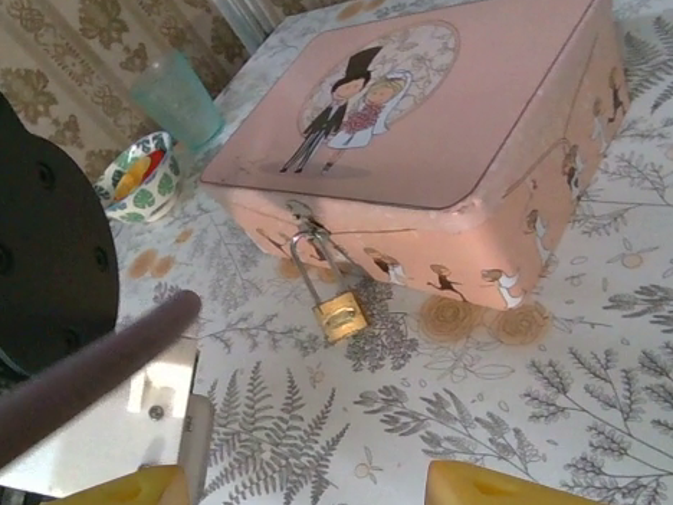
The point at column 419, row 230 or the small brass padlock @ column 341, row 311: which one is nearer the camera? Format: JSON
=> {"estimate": "point at column 419, row 230"}
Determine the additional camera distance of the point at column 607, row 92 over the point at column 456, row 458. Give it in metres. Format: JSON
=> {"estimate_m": 0.065}
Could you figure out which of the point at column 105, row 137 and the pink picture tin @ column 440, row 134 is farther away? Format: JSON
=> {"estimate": "point at column 105, row 137"}
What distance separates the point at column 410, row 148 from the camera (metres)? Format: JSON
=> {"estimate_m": 0.312}
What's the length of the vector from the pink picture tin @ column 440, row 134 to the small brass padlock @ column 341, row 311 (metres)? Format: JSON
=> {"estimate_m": 0.122}
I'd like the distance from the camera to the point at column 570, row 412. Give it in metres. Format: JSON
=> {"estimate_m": 0.265}
